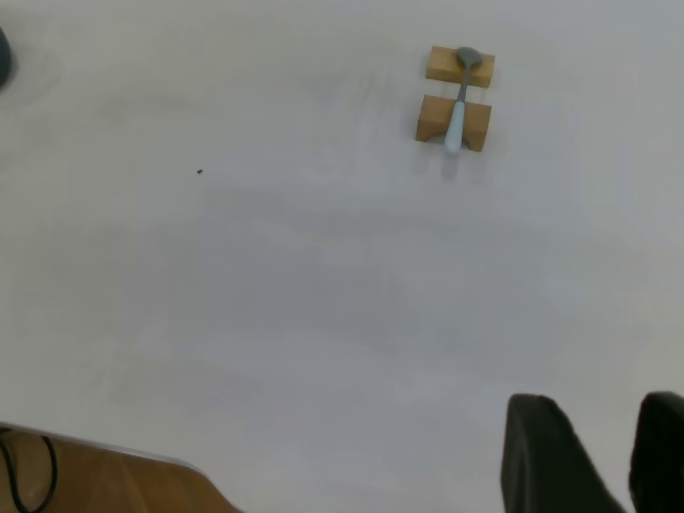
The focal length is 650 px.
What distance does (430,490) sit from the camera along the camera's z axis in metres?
0.440

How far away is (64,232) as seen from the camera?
1.773ft

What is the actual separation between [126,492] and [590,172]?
1.044 m

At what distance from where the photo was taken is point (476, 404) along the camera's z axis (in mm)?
468

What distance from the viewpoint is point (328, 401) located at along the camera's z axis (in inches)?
18.49

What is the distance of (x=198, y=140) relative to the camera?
588mm

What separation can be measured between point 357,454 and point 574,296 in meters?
0.210

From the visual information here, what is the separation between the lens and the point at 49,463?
4.166 feet

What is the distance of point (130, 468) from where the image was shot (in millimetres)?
1261

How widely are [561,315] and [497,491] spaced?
0.144 meters

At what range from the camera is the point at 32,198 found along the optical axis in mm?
557

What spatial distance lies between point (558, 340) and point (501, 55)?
0.984 ft

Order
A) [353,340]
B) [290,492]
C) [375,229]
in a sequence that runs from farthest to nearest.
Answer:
[375,229] → [353,340] → [290,492]

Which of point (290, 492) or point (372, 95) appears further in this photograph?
point (372, 95)

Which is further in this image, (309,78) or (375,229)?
(309,78)

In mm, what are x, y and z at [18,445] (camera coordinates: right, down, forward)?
(-622, 358, 1286)

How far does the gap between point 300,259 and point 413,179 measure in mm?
125

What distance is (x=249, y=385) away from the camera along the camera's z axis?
1.561 feet

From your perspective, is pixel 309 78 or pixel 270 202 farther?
pixel 309 78

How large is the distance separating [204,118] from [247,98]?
0.146 feet

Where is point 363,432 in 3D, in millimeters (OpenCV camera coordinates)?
(19, 119, 459)

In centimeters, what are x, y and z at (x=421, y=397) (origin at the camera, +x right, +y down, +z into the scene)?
(6.2, 9.7, 47.1)

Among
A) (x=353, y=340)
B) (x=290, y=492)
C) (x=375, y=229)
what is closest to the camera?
(x=290, y=492)
